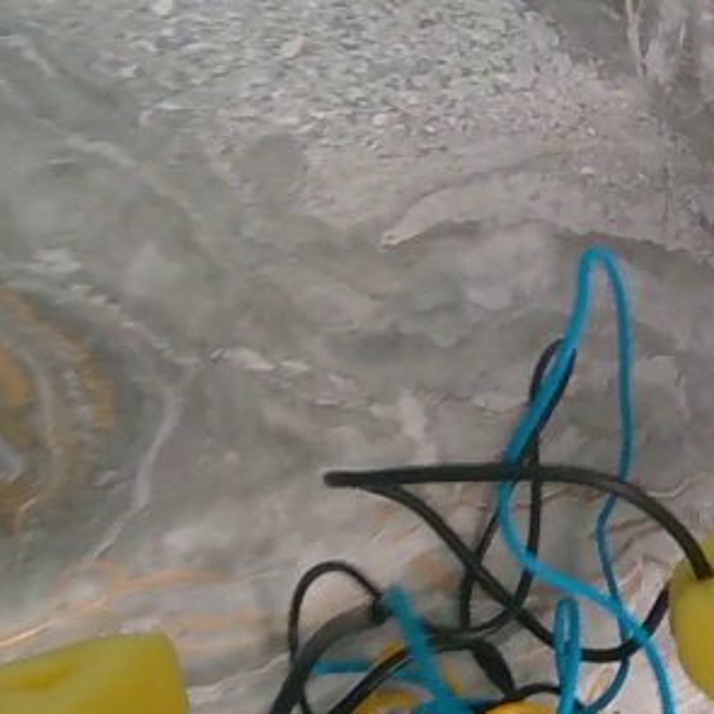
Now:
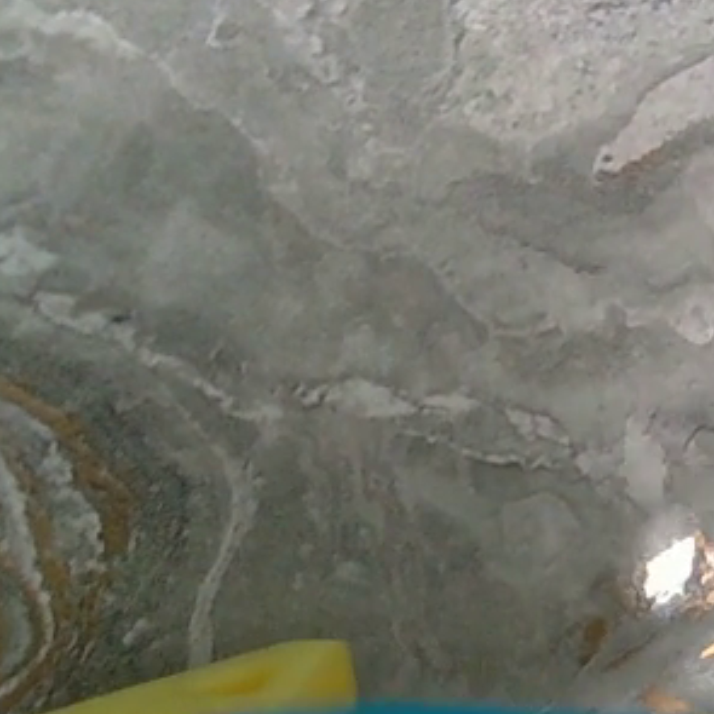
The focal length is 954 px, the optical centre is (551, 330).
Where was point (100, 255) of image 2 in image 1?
[104, 266]
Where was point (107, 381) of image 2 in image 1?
[103, 333]
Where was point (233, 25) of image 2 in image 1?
[183, 154]
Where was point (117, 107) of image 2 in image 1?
[119, 191]
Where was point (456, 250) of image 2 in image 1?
[301, 280]
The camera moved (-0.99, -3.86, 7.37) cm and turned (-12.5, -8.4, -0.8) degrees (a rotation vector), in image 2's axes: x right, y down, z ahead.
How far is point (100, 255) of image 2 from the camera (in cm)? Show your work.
Match in image 1: (104, 266)
Lens distortion: small
With the camera's turn undone = (104, 266) rotated by (12.5, 8.4, 0.8) degrees = (254, 55)
Disparity in y = 55 − 255 = -200 px
Pixels from centre = 55 − 330 = -275 px
Depth = (focal length × move down − pixels from centre × move ahead) / disparity = (954 × (-3.86) − (-275) × 7.37) / (-200) = (-3682.44 − (-2026.75)) / (-200) = -1655.69 / (-200) = 8.3 cm
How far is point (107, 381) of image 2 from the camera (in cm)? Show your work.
Match in image 1: (103, 333)
Lens distortion: small
With the camera's turn undone = (103, 333) rotated by (12.5, 8.4, 0.8) degrees = (257, 122)
Disparity in y = 122 − 381 = -259 px
Pixels from centre = 122 − 330 = -208 px
Depth = (focal length × move down − pixels from centre × move ahead) / disparity = (954 × (-3.86) − (-208) × 7.37) / (-259) = (-3682.44 − (-1532.96)) / (-259) = -2149.48 / (-259) = 8.3 cm
